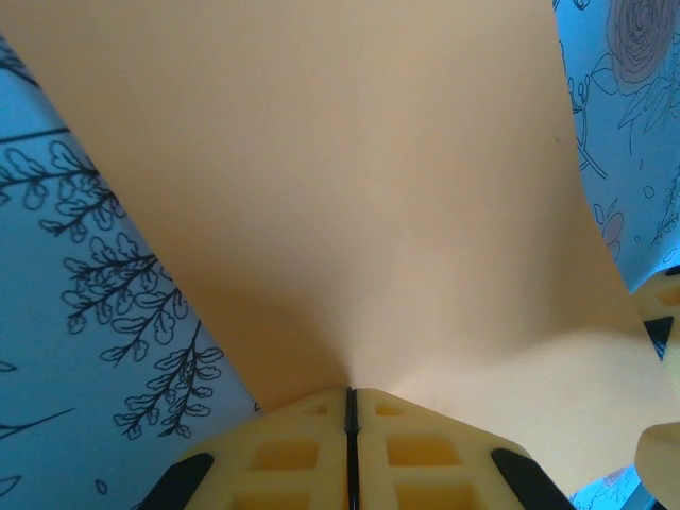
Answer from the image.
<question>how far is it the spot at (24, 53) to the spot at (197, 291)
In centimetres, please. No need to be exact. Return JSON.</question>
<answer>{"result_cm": 4}</answer>
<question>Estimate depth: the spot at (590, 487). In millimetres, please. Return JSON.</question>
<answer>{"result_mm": 199}</answer>
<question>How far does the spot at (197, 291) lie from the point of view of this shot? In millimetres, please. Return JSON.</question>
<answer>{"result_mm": 69}</answer>
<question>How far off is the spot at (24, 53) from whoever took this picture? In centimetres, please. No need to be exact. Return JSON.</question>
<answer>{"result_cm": 5}</answer>
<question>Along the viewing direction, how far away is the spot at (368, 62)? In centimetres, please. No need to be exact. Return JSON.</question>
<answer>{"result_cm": 7}</answer>
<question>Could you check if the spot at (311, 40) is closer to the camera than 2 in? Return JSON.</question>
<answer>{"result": false}</answer>
